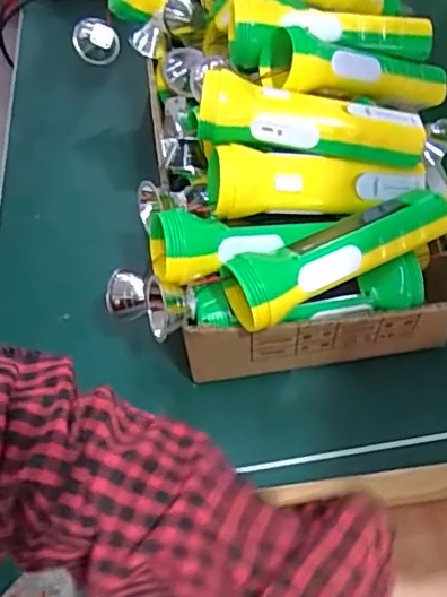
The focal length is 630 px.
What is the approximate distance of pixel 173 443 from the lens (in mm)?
312

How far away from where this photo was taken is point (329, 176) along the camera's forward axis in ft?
1.470

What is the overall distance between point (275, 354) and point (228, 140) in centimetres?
15.9

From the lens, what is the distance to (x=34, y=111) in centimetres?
70.9

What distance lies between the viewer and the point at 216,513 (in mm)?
273

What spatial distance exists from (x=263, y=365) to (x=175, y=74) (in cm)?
27.3

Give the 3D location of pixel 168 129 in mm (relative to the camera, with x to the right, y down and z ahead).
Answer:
(-49, -156, 581)

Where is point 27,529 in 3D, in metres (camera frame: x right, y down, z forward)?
(-0.086, 0.102, 0.294)

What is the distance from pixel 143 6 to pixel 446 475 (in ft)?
1.693

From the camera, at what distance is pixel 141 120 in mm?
662

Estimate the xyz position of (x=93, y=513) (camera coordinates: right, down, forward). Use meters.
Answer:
(-0.056, 0.093, 0.284)

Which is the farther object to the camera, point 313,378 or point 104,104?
point 104,104

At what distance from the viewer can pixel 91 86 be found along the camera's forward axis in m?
0.700

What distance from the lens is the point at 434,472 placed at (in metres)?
0.425

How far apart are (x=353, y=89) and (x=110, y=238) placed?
0.886 feet

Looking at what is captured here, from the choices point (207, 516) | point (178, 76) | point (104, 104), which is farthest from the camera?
point (104, 104)

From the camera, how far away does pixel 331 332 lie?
0.450 meters

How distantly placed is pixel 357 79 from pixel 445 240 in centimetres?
14.5

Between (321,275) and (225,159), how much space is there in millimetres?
109

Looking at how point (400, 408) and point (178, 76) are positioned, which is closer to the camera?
point (400, 408)

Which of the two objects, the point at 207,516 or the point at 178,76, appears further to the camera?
the point at 178,76

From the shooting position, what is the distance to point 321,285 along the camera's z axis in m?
0.409

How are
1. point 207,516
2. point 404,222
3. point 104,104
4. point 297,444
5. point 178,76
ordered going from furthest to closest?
point 104,104 → point 178,76 → point 297,444 → point 404,222 → point 207,516
